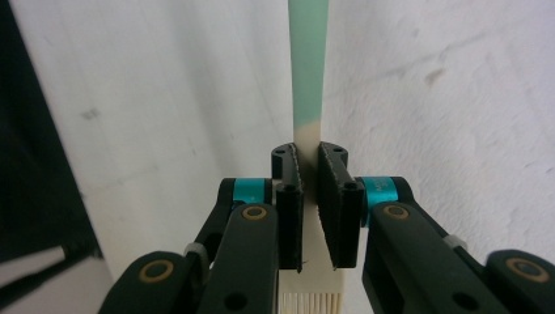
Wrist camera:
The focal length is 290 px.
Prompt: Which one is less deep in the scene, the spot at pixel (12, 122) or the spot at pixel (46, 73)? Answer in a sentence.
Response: The spot at pixel (46, 73) is nearer.

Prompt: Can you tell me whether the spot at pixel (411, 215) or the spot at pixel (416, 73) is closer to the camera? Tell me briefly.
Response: Going with the spot at pixel (411, 215).

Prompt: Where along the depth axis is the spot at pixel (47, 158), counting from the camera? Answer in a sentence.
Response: I'd estimate 11.2 inches.

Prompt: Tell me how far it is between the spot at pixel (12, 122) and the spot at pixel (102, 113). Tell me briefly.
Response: Roughly 7.6 inches.

